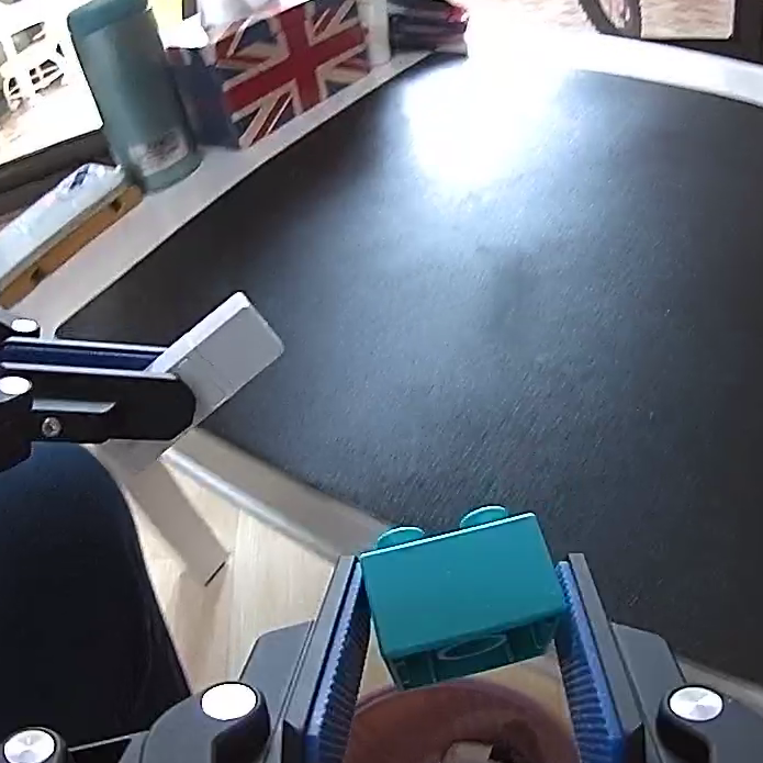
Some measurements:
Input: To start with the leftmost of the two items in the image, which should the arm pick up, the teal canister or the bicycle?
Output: the teal canister
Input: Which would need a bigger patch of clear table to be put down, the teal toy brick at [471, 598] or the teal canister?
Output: the teal canister
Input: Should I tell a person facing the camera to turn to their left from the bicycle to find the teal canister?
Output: no
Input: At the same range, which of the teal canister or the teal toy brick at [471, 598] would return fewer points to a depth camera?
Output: the teal toy brick
